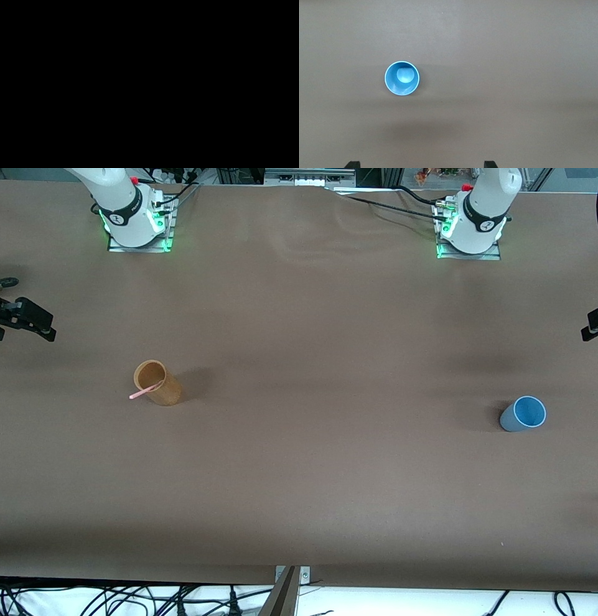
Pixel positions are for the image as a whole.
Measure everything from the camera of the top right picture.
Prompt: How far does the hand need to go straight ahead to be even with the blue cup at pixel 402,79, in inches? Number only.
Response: 16.5

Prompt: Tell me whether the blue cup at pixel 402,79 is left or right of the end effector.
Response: left

